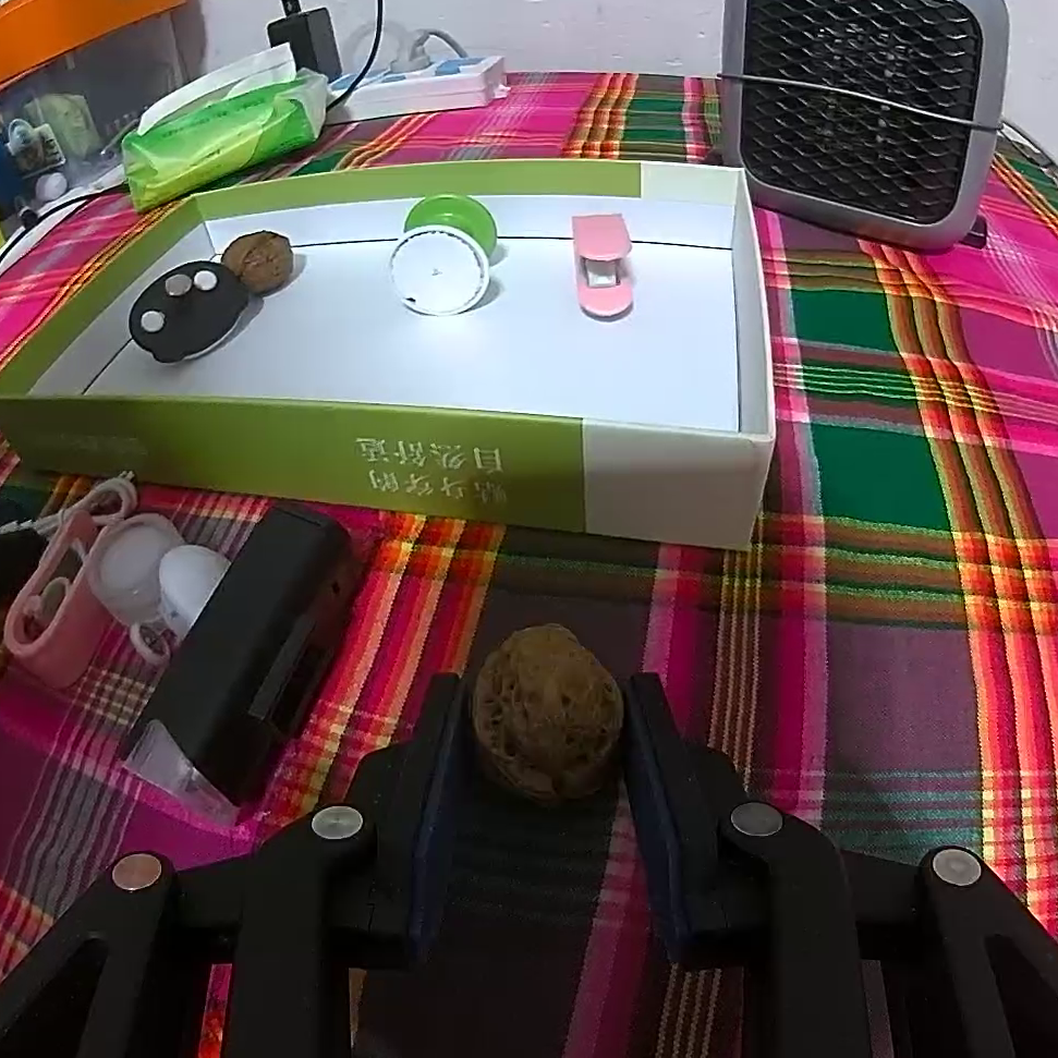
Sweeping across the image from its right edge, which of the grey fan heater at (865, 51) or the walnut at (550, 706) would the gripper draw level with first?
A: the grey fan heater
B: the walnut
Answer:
A
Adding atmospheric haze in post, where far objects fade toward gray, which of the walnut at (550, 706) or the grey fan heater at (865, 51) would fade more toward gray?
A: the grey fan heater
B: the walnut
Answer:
A
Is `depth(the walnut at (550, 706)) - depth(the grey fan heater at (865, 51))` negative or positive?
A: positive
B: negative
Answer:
B
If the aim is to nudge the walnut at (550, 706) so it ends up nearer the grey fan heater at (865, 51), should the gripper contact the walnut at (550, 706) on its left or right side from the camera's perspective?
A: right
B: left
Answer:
B
